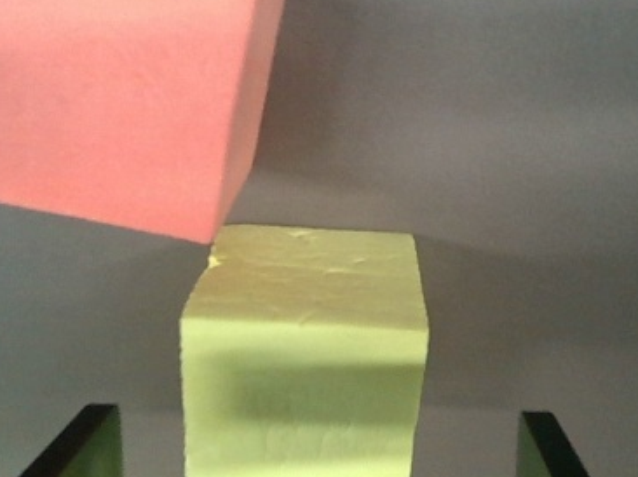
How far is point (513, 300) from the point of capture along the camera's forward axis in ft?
0.74

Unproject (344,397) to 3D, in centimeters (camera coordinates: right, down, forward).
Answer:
(0.7, 4.0, 17.4)

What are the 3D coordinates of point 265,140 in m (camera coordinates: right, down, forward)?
(-0.016, -0.031, 0.210)

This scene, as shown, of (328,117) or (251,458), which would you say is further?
(328,117)

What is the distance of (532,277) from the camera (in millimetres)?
222

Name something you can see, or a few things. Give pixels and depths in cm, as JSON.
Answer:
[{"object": "yellow block", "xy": [300, 366], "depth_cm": 17.1}]

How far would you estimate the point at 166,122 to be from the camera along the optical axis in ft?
0.49

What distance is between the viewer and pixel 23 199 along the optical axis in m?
0.16

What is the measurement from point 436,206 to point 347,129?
38mm

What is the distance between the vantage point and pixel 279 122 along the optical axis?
0.21m

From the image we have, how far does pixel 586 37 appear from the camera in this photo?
188 millimetres

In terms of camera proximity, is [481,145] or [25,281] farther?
[25,281]

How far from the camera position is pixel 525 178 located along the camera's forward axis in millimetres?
208

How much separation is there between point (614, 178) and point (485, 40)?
61 mm

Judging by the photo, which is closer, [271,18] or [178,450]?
[271,18]

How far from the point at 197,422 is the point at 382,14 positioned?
0.403 feet

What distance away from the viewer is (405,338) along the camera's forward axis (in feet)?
0.55

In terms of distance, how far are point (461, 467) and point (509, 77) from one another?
5.81 inches
